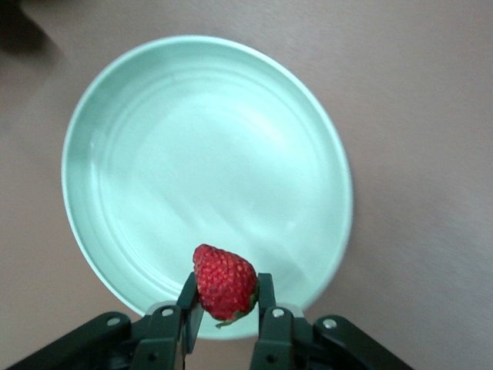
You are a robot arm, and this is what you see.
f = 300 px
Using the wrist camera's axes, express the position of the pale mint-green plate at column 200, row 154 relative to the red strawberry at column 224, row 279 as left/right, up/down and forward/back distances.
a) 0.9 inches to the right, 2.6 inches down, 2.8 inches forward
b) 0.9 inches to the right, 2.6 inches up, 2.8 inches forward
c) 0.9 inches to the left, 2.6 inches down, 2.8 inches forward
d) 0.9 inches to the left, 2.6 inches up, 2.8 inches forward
d

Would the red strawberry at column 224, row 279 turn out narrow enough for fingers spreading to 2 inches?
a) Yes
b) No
a

